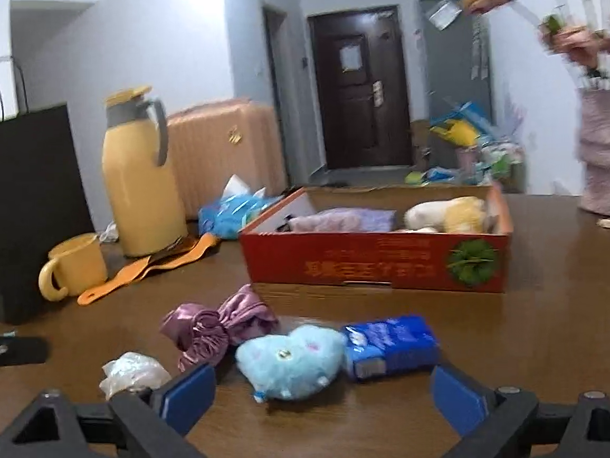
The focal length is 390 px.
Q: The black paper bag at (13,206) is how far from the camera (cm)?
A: 48.0 centimetres
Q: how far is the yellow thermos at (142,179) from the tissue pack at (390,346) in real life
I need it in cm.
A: 54.9 centimetres
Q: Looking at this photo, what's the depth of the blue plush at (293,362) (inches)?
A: 11.7 inches
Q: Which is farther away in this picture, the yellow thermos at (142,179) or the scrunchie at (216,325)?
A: the yellow thermos
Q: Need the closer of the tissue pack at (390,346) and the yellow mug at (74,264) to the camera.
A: the tissue pack
